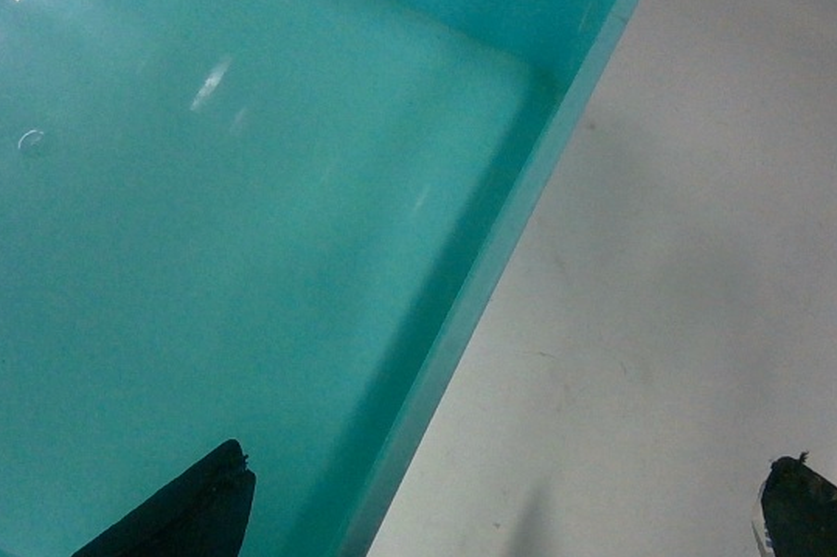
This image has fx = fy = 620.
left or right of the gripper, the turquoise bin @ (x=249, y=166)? left
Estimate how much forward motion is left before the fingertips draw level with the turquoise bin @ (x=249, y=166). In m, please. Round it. 0.13 meters
